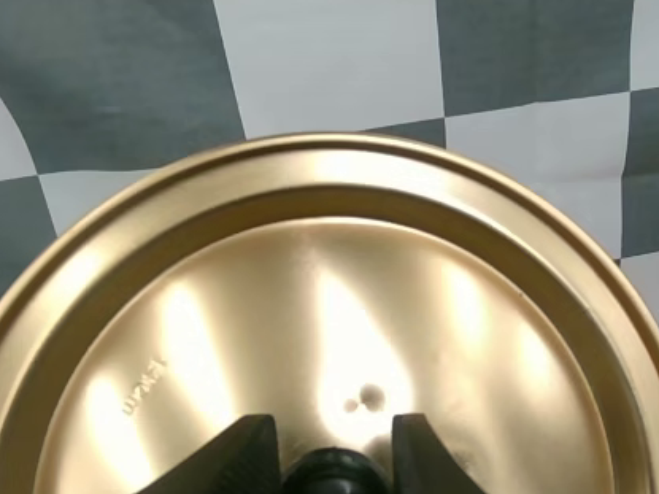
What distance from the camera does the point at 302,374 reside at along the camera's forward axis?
149 millimetres

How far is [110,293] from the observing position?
0.153 m

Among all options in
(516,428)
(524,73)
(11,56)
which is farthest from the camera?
(524,73)

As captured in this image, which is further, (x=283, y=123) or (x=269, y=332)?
(x=283, y=123)

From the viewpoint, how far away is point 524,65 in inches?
18.79

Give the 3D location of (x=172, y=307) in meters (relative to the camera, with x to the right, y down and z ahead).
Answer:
(-0.038, 0.015, 0.156)

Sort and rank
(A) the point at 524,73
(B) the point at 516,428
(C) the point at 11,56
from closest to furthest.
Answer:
(B) the point at 516,428 → (C) the point at 11,56 → (A) the point at 524,73

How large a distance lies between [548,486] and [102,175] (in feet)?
1.364

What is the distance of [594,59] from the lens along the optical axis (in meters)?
0.476

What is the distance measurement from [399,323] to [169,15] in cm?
36.5

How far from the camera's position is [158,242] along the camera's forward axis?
154mm

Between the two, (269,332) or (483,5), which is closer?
(269,332)

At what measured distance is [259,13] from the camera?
45.2 cm

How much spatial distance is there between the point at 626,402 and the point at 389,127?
0.376 m

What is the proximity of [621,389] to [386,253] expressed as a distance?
6.7 centimetres

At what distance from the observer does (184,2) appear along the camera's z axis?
17.49 inches

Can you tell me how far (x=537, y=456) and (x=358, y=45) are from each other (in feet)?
1.245

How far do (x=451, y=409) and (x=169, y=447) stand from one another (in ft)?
0.220

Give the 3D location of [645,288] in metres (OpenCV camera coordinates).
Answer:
(0.301, 0.039, 0.558)

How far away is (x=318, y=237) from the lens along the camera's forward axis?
159 mm

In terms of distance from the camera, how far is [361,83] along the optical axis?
0.477 meters

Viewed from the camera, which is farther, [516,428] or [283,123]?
[283,123]

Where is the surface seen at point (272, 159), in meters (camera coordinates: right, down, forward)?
(-0.014, -0.022, 0.158)
